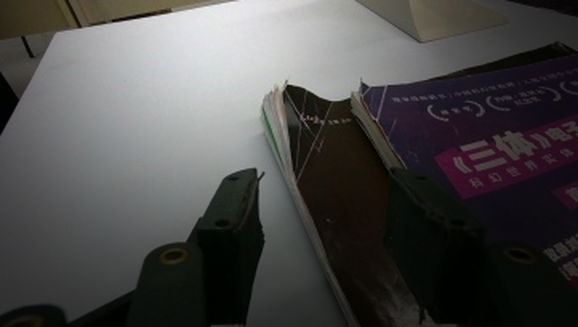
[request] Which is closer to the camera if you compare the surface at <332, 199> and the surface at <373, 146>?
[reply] the surface at <332, 199>
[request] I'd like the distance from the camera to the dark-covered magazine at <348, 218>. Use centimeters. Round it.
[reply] 14 cm
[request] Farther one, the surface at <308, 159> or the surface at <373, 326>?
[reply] the surface at <308, 159>
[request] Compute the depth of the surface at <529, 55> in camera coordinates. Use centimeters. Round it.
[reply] 22 cm
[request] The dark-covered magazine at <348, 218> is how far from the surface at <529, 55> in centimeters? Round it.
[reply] 18 cm
